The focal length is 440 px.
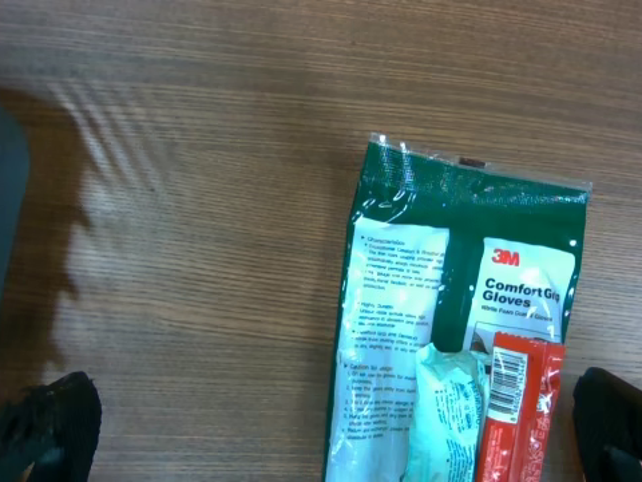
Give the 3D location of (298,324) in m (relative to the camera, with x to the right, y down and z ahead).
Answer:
(-0.012, 0.046, 0.243)

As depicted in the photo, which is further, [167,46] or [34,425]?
[167,46]

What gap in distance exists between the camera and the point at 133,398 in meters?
0.24

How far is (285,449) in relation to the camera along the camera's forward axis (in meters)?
0.24

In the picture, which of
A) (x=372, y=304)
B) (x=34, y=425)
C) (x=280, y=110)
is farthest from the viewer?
(x=280, y=110)

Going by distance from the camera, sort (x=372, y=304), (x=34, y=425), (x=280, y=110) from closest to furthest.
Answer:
(x=34, y=425) < (x=372, y=304) < (x=280, y=110)

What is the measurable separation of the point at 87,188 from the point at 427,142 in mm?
191

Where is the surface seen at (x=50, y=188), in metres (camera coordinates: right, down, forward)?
(-0.144, -0.028, 0.240)

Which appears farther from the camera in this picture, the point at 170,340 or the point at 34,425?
the point at 170,340

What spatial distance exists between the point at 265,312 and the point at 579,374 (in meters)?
0.19

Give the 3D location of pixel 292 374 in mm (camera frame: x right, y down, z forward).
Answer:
(-15, 73, 241)

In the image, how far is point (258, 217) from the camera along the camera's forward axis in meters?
0.24

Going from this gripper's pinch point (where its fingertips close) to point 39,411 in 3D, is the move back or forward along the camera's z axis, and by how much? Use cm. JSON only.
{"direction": "back", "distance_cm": 1.9}

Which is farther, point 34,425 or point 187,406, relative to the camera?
point 187,406

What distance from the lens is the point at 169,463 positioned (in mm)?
235

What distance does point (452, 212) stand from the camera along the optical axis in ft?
0.76

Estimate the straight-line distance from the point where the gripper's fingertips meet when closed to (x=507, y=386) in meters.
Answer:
0.13

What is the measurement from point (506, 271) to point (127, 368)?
210 millimetres

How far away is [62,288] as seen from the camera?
0.24 meters

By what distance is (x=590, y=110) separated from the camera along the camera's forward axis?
259 mm

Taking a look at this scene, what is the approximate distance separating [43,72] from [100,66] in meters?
0.03

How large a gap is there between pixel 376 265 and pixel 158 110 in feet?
0.48

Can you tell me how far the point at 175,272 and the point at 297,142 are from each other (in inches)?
3.87

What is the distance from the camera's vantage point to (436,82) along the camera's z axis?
0.26 m

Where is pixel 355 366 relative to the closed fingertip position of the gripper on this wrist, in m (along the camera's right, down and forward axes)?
(0.013, 0.031, 0.129)

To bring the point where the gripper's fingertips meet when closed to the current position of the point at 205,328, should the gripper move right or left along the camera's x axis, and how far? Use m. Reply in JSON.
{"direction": "left", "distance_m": 0.067}

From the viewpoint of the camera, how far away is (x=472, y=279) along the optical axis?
230mm
